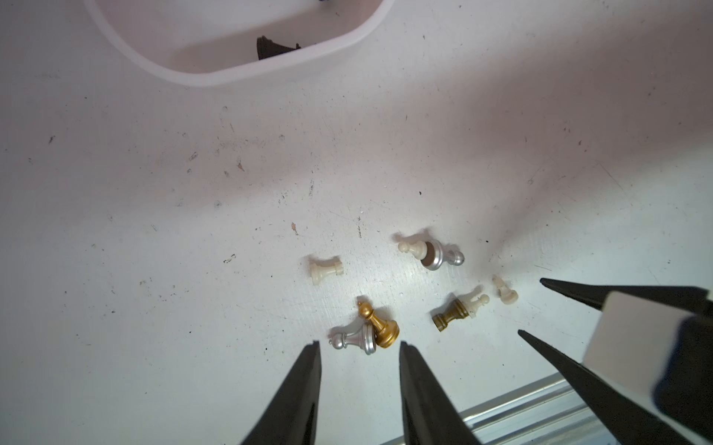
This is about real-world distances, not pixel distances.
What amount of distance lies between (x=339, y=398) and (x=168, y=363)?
15.9 centimetres

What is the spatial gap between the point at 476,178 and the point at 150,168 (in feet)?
0.878

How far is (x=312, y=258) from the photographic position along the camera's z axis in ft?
0.716

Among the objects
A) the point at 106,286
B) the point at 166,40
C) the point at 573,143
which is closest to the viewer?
the point at 166,40

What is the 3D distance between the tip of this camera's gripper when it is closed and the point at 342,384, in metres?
0.180

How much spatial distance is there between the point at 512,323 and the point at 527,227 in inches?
3.68

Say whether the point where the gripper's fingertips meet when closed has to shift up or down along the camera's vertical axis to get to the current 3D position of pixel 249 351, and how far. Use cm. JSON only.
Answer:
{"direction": "down", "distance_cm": 6.3}

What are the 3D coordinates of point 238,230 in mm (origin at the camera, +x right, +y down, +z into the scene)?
(-99, 9, 207)

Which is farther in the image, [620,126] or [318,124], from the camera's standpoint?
[620,126]

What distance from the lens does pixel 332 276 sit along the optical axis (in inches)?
8.77

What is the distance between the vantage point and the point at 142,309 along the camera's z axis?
210 millimetres

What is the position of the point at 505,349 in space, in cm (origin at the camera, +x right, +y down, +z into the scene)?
(15.2, 12.7, 25.7)

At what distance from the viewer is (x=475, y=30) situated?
0.201 meters

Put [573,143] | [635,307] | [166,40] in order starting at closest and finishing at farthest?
1. [635,307]
2. [166,40]
3. [573,143]

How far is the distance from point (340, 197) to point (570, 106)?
21.6cm

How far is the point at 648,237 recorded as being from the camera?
0.828ft

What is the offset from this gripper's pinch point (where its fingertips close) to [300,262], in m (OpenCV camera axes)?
(-0.049, -0.014, 0.123)

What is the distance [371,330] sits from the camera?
0.218 metres

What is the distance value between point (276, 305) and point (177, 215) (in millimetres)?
107

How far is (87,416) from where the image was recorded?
221 millimetres

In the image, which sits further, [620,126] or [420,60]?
[620,126]

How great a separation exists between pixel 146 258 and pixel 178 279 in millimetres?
29

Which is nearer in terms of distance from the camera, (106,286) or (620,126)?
(106,286)

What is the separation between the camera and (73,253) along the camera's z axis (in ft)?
0.645

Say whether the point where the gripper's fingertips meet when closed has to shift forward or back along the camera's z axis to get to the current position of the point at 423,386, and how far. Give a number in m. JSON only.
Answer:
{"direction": "back", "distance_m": 0.024}

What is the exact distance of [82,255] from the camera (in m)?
0.198

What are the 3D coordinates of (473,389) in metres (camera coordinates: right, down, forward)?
(0.121, 0.168, 0.260)
